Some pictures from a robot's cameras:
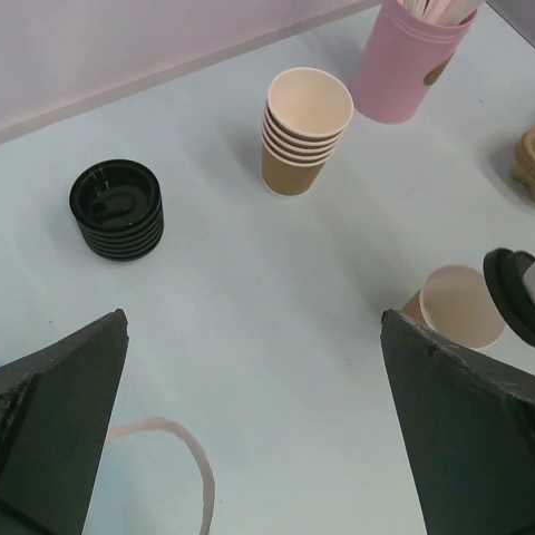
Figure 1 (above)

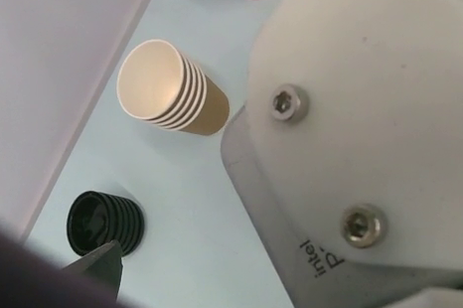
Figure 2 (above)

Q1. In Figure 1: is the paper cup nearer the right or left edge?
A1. right

